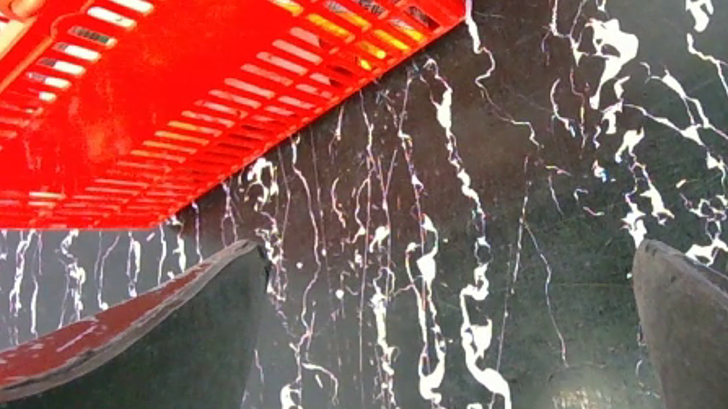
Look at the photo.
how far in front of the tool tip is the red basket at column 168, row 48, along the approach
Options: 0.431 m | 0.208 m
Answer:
0.208 m
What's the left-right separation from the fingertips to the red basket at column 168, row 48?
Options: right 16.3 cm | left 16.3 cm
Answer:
left 16.3 cm
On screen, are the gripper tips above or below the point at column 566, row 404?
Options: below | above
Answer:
above
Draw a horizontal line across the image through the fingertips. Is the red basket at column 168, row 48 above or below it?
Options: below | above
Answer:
above
